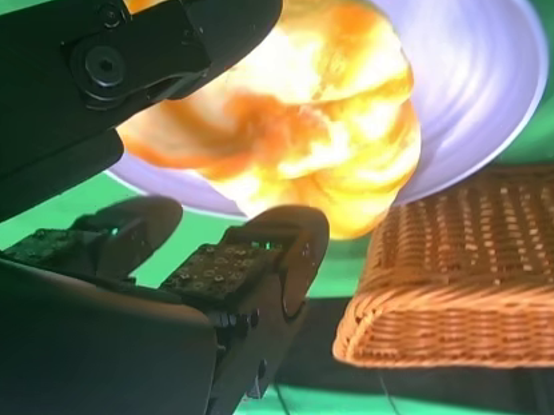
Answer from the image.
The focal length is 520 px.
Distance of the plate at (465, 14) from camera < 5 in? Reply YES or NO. NO
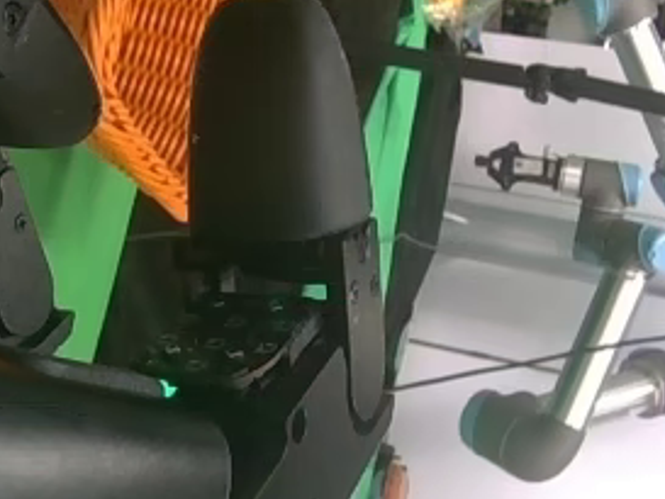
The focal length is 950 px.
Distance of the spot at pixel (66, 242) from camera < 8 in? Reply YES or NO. NO
